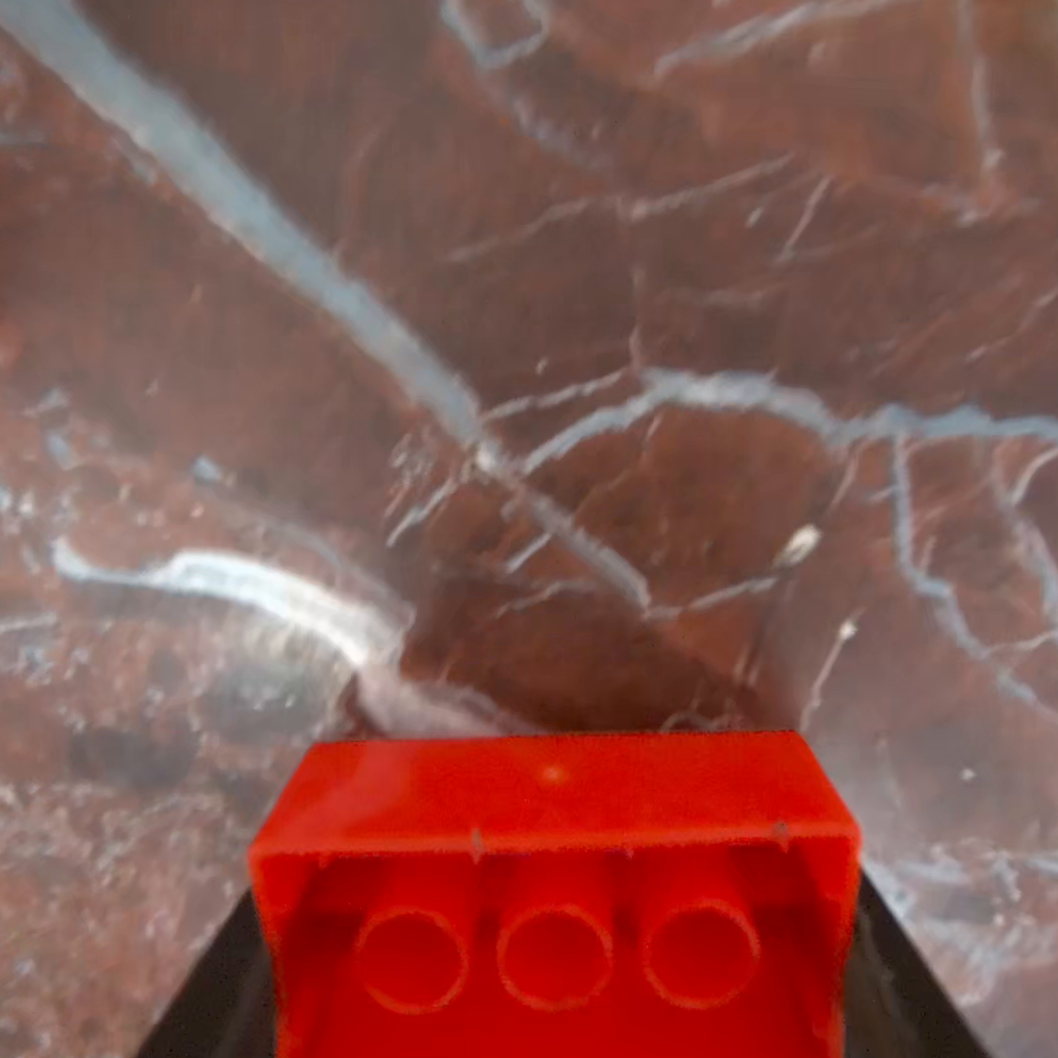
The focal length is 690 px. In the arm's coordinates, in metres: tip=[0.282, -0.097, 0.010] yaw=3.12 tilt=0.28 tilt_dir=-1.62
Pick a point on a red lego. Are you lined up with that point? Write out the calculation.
Red lego: at (472, 924)
Spot straight below the gripper: (554, 861)
Offset right in the picture ≈ -0.009 m
Offset up in the picture ≈ 0.010 m (measured parallel to the ground, though from here the point appears below the landing spot)
Picture right, in the arm's axes = (cos(yaw), sin(yaw)) = (cos(3.12), sin(3.12)) = (-1.000, 0.022)
Picture up, in the arm's axes = (-sin(yaw), cos(yaw)) = (-0.022, -1.000)
Move = offset right * picture right + offset up * picture up = -0.009 * (-1.000, 0.022) + 0.010 * (-0.022, -1.000) = (0.009, -0.010) m
Goal = tip + move = (0.282, -0.097) + (0.009, -0.010) = (0.291, -0.107) m
Length of the move = sqrt(0.009^2 + (-0.010)^2) = 0.013 m
Lined up (within 0.02 m)? 0.013 < 0.02, so yes
